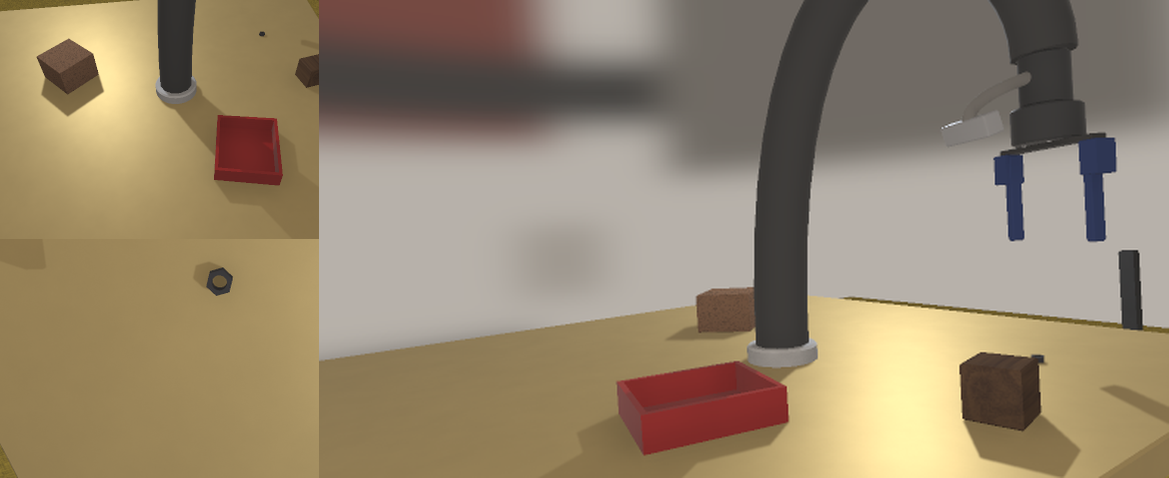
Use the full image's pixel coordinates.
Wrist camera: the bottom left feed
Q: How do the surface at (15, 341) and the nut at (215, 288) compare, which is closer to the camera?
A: The nut at (215, 288) is the nearer one.
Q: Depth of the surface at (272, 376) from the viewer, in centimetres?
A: Somewhere near 26.4 cm.
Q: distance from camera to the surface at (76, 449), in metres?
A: The camera is 0.304 m from the surface at (76, 449).
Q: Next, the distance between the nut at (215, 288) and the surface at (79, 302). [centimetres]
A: My estimate is 7.7 cm.
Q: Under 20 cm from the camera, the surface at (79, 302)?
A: no
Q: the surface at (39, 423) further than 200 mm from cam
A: yes
